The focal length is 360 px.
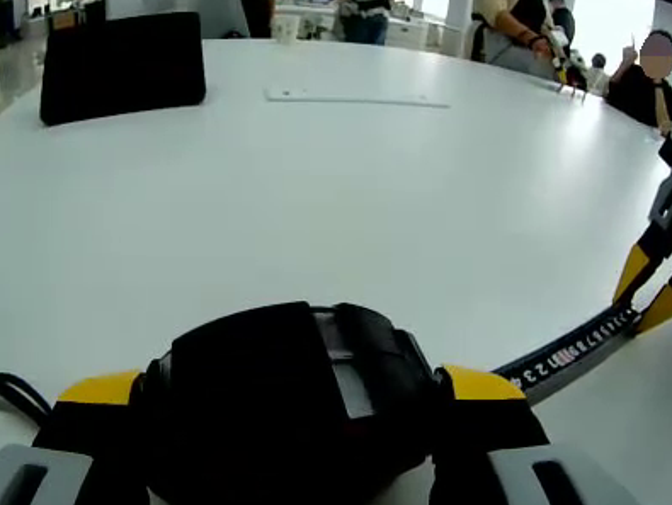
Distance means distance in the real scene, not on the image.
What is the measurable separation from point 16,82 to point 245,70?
4031mm

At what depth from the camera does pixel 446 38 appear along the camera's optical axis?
453.8 centimetres

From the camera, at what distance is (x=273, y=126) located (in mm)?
383

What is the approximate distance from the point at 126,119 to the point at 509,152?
0.49 m

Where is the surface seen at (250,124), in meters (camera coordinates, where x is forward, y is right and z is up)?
(0.381, -0.096, 0.144)

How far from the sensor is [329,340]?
7.9 centimetres

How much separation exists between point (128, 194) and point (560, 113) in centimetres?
93.4

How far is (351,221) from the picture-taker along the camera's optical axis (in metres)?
0.26

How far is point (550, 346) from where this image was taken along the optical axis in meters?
0.19

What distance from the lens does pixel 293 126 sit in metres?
0.39

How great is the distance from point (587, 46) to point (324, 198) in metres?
5.85

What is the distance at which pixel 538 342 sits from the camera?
19.4 cm

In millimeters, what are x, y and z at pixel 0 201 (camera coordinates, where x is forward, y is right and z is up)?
(211, -291, 34)

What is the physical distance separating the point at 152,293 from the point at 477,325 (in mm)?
189

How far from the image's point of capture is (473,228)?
0.28 m

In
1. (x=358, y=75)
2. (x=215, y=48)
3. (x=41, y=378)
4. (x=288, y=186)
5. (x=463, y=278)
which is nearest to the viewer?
(x=41, y=378)

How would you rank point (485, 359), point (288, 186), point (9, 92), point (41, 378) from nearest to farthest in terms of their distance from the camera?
1. point (41, 378)
2. point (485, 359)
3. point (288, 186)
4. point (9, 92)

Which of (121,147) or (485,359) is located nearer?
(485,359)

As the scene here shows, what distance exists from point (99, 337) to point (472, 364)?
19.6 cm

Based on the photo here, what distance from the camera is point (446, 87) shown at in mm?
672

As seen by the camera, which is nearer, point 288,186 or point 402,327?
point 402,327

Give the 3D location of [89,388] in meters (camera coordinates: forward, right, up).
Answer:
(0.079, -0.067, -0.041)

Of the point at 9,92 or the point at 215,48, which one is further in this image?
the point at 9,92
